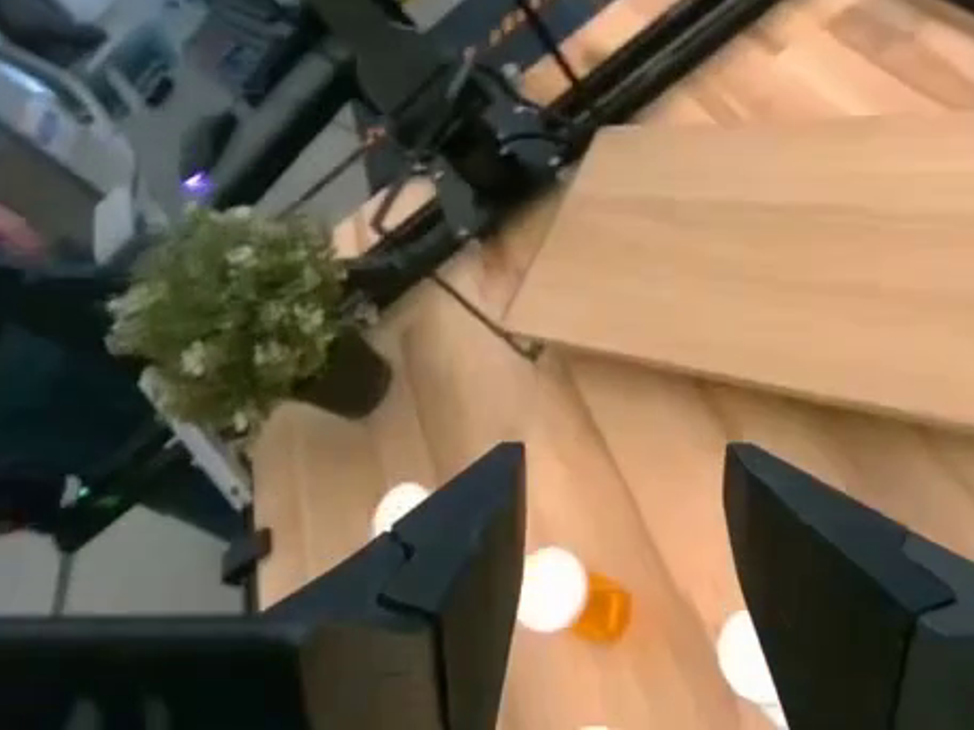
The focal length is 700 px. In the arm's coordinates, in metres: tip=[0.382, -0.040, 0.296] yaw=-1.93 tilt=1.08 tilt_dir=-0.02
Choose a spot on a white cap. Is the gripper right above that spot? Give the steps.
White cap: pixel (552, 609)
Going straight down, the gripper lands at: (909, 700)
Gap right in the picture ≈ -0.161 m
Gap up in the picture ≈ 0.053 m
Picture right, in the arm's axes = (cos(yaw), sin(yaw)) = (cos(-1.93), sin(-1.93)) = (-0.352, -0.936)
Picture up, in the arm's axes = (-sin(yaw), cos(yaw)) = (0.936, -0.352)
Move = gap right × picture right + gap up × picture up = -0.161 × (-0.352, -0.936) + 0.053 × (0.936, -0.352) = (0.106, 0.132) m
Target = tip + move = (0.382, -0.040) + (0.106, 0.132) = (0.488, 0.092) m
Distance to move = √(0.106² + 0.132²) = 0.169 m
Lined up (within 0.02 m)? 0.169 ≥ 0.02, so no
